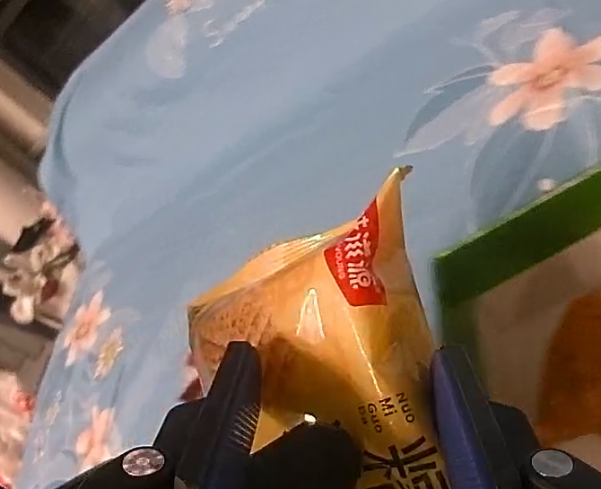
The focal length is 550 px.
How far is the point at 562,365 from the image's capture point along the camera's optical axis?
0.19 metres

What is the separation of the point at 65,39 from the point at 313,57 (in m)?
1.08

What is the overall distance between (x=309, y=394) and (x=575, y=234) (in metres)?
0.15

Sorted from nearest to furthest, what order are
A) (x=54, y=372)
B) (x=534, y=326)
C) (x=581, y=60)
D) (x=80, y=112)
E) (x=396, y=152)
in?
(x=534, y=326)
(x=581, y=60)
(x=396, y=152)
(x=54, y=372)
(x=80, y=112)

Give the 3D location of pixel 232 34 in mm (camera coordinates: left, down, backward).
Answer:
(81, -240, -604)

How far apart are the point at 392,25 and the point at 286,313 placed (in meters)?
0.47

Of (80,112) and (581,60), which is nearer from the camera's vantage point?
(581,60)

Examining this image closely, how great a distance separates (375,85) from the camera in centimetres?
50.4

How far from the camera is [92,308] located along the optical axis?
2.264 ft

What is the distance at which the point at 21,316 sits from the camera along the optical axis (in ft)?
2.80

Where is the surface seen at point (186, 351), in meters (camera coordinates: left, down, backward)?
(0.102, 0.095, -0.481)

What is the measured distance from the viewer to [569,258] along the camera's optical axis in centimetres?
22.7

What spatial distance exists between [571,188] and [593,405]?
0.09 meters

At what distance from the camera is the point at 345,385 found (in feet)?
0.39

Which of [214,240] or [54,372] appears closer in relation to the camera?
[214,240]

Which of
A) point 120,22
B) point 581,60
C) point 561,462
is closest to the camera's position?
point 561,462

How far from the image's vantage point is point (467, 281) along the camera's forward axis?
238 millimetres

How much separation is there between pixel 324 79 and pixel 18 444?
85.1 cm

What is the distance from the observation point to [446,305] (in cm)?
22.0

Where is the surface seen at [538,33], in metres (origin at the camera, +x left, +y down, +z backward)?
(-0.179, -0.159, -0.370)

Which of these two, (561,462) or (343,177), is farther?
(343,177)

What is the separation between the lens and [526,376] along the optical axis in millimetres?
239

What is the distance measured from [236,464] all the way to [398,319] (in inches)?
1.83
